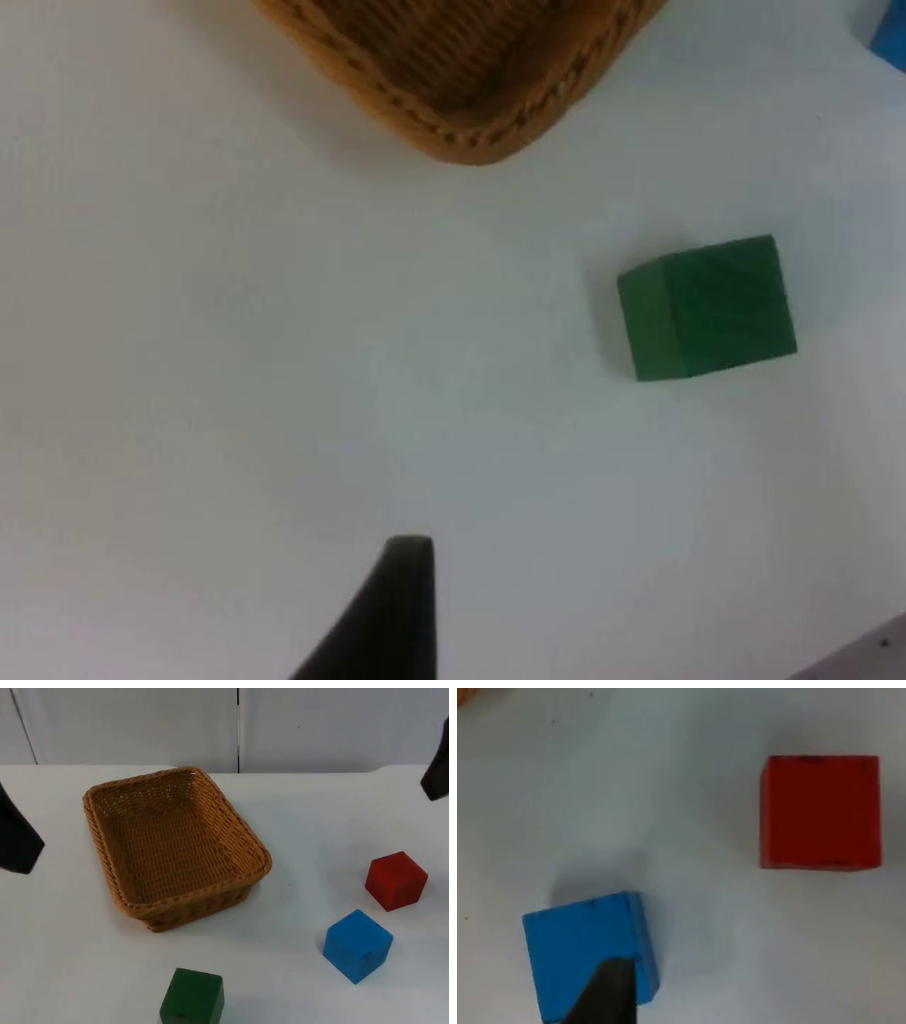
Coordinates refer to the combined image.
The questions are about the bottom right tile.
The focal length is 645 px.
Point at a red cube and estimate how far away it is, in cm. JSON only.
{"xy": [821, 812], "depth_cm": 28.5}
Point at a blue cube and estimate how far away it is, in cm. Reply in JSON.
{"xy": [586, 955], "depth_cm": 28.5}
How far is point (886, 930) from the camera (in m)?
0.324
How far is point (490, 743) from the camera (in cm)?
35.0
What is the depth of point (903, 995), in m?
0.320
